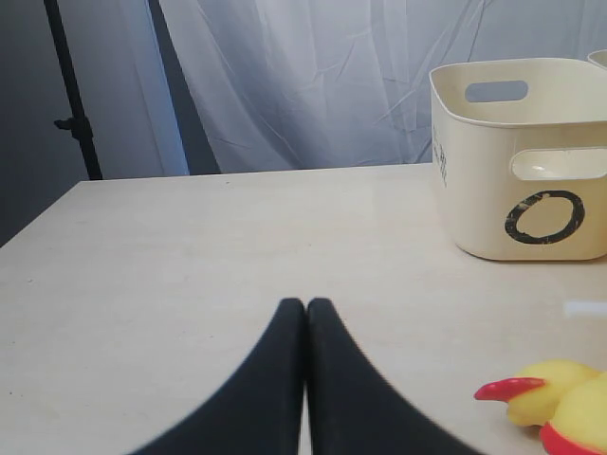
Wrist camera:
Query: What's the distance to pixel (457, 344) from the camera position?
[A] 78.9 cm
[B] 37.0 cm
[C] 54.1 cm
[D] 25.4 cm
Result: B
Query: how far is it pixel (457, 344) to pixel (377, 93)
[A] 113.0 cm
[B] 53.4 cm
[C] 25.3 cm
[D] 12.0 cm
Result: B
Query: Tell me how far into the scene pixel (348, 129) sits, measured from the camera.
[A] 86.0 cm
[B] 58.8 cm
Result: A
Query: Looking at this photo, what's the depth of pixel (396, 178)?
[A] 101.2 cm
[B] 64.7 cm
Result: B
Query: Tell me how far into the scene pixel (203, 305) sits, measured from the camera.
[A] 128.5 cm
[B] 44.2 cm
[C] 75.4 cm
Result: B
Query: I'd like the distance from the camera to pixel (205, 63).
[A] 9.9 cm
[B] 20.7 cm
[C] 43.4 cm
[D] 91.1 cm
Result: D
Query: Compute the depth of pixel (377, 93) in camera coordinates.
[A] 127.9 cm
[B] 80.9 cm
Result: B
